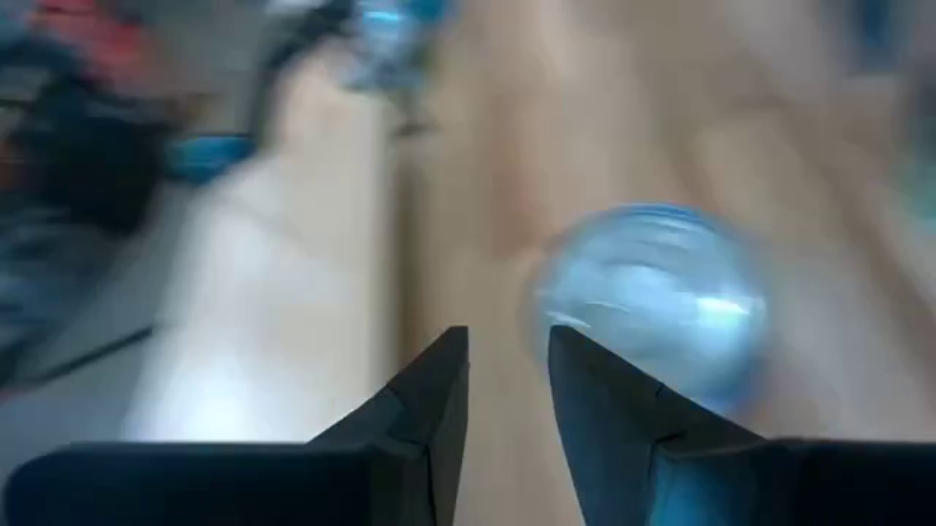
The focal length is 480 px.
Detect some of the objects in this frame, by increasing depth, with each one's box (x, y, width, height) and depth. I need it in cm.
1. clear glass bowl: [534, 205, 232, 208]; 20.4 cm
2. blue object: [168, 136, 88, 48]; 45.5 cm

